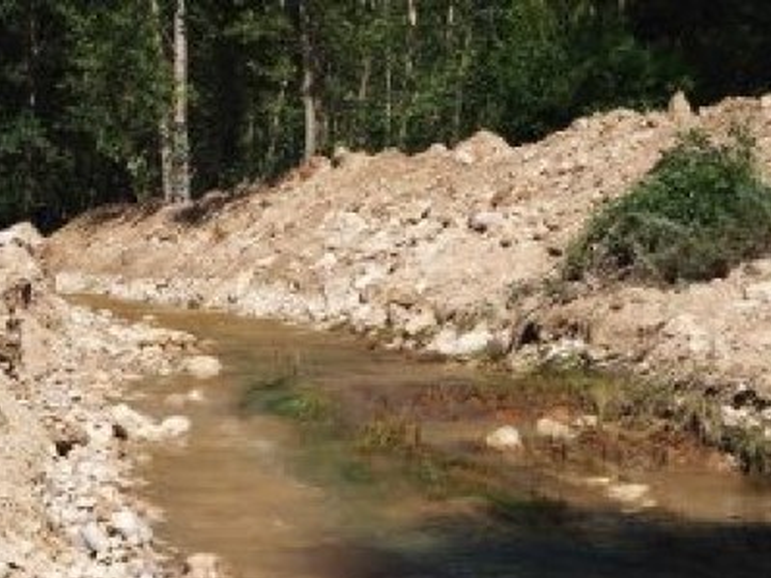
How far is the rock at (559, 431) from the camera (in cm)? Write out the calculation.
Edge pixels: (535, 423), (576, 437)
Real size ≈ 38.2 cm
Apparent size = √((576 − 535)² + (437 − 423)²) = 43 px
Focal length ≈ 1390 px
Depth = focal length × real size ÷ apparent size = 1390 × 38.2 ÷ 43 = 1234.8 cm
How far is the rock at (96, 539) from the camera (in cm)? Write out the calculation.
Edge pixels: (85, 523), (106, 554)
Real size ≈ 24.2 cm
Apparent size = √((106 − 85)² + (554 − 523)²) = 37 px
Depth = focal length × real size ÷ apparent size = 1390 × 24.2 ÷ 37 = 909.1 cm
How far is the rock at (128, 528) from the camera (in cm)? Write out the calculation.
Edge pixels: (113, 511), (148, 541)
Real size ≈ 31.1 cm
Apparent size = √((148 − 113)² + (541 − 511)²) = 46 px
Depth = focal length × real size ÷ apparent size = 1390 × 31.1 ÷ 46 = 939.8 cm
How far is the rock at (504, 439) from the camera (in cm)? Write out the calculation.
Edge pixels: (485, 439), (522, 439)
Real size ≈ 32.5 cm
Apparent size = 522 − 485 = 37 px
Depth = focal length × real size ÷ apparent size = 1390 × 32.5 ÷ 37 = 1220.9 cm
